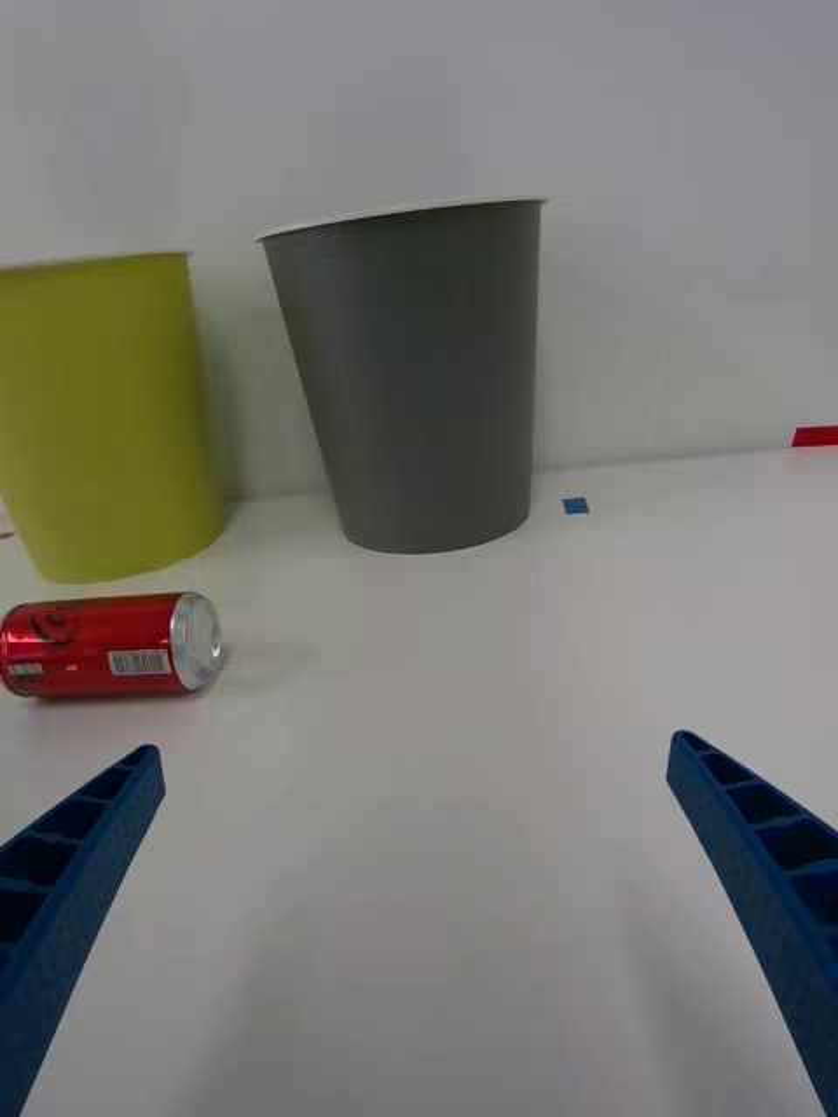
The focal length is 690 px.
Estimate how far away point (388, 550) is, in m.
0.517
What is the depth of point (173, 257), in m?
0.490
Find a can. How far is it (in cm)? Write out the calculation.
Position in the image: (109, 648)
Endpoints: (109, 597), (113, 696)
Size in the image = √((113 − 109)² + (696 − 597)²) = 99 px
Actual size ≈ 5.2 cm
Depth = focal length × actual size ÷ size in the image = 690 × 5.2 ÷ 99 = 36.2 cm
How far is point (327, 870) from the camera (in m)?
0.248
